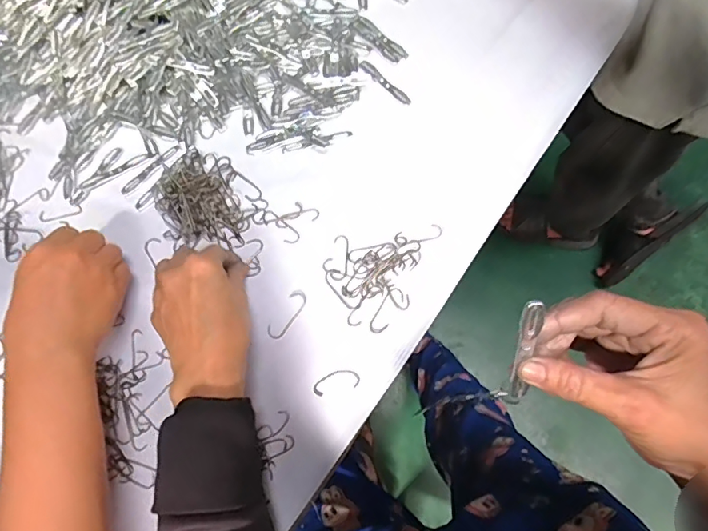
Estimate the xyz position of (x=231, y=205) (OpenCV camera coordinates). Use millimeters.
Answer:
(-115, -57, 467)

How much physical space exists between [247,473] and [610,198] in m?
0.774

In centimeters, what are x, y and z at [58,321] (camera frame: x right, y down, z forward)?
(-20.9, 4.0, 35.1)

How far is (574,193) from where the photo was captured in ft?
2.882

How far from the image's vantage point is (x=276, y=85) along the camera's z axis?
1.649ft

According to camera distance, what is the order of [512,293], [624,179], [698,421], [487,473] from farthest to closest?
[512,293], [624,179], [487,473], [698,421]

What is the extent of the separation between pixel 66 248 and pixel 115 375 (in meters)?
0.116

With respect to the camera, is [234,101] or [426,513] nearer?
[234,101]

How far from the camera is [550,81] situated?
485mm

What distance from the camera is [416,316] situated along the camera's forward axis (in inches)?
16.92

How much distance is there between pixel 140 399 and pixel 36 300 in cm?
12.0

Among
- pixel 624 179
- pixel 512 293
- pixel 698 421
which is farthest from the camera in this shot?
pixel 512 293

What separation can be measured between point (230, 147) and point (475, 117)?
0.243 m

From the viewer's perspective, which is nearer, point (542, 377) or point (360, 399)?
point (542, 377)

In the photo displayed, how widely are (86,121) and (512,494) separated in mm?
593

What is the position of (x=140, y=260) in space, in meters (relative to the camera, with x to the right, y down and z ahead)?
(-0.195, -0.005, 0.455)

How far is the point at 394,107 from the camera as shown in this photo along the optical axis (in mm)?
493

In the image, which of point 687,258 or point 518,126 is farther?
point 687,258

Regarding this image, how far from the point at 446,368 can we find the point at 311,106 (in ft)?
1.877

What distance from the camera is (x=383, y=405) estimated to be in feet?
3.709

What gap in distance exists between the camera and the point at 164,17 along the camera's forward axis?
0.501 metres

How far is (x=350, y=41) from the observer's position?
511mm

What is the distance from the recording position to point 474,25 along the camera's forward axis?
0.525 metres
